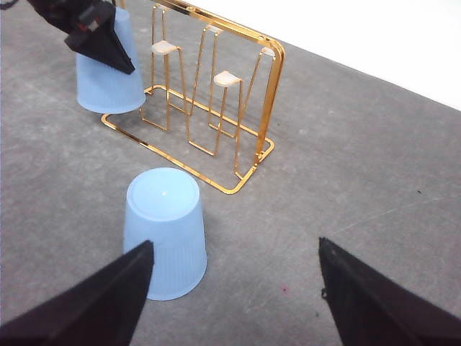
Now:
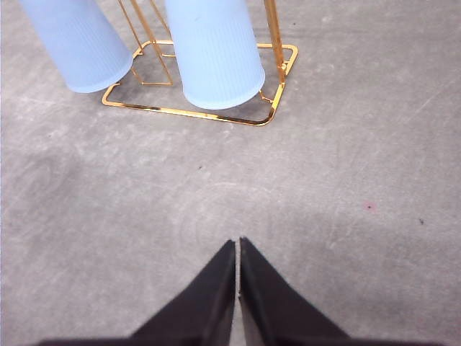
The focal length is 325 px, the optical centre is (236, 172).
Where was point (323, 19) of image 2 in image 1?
[300, 131]
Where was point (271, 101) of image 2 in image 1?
[241, 177]
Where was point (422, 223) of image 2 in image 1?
[317, 315]
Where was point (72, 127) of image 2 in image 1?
[66, 129]
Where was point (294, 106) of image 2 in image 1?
[256, 188]
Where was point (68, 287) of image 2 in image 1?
[12, 271]
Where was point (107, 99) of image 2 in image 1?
[106, 119]
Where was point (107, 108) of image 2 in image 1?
[104, 126]
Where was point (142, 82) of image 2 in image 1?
[143, 118]
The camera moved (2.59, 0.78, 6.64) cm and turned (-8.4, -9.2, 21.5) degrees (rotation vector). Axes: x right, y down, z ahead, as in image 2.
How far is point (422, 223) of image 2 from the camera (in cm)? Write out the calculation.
In image 1: (317, 315)
Lens distortion: small
Corrected for the turn = (317, 315) rotated by (8.4, 9.2, -21.5) degrees = (409, 220)
Disparity in x = 409 - 422 = -13 px
Pixels from centre = 409 - 236 = 173 px
Depth = (focal length * move right - pixels from centre * move ahead) / disparity = (325 * 2.59 - 173 * 6.64) / (-13) = (841.75 - 1148.72) / (-13) = -306.97 / (-13) = 23.6 cm
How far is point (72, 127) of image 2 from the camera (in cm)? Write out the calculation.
In image 1: (66, 129)
Lens distortion: small
Corrected for the turn = (66, 129) rotated by (8.4, 9.2, -21.5) degrees = (113, 138)
Disparity in x = 113 - 72 = 41 px
Pixels from centre = 113 - 236 = -123 px
Depth = (focal length * move right - pixels from centre * move ahead) / disparity = (325 * 2.59 - (-123) * 6.64) / 41 = (841.75 - (-816.72)) / 41 = 1658.47 / 41 = 40.5 cm
